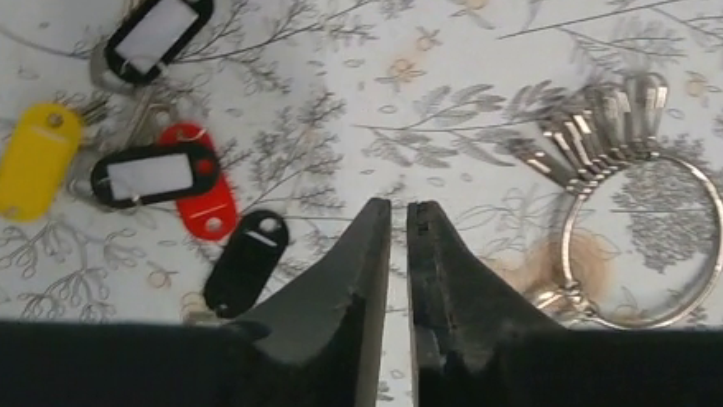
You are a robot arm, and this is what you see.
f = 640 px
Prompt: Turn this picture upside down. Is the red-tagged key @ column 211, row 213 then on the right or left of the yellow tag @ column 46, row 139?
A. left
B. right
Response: A

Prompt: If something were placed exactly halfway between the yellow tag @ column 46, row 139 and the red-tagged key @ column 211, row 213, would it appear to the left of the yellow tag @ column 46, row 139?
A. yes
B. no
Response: B

